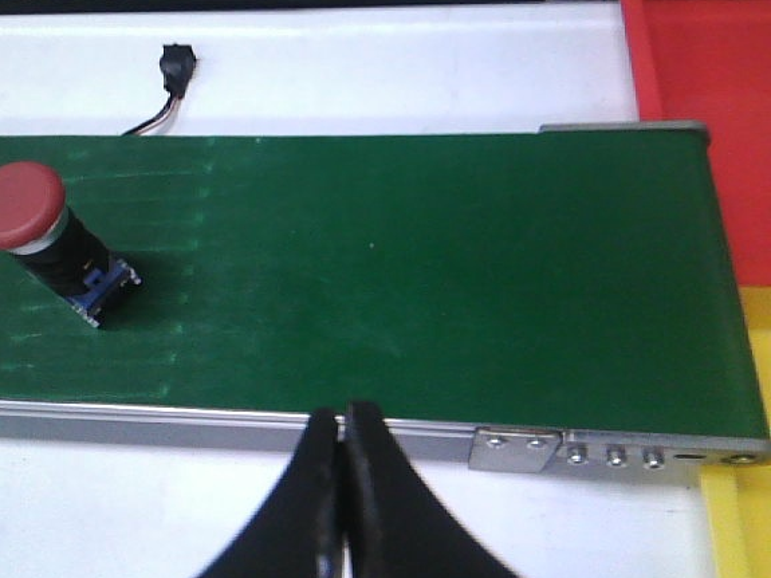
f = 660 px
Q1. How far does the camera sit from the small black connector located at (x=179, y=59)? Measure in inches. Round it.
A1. I'd estimate 18 inches.

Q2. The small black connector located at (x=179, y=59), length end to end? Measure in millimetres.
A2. About 35 millimetres.

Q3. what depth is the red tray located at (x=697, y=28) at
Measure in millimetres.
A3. Roughly 436 millimetres.

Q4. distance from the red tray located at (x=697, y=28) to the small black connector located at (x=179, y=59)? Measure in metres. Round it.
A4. Roughly 0.35 metres in a straight line.

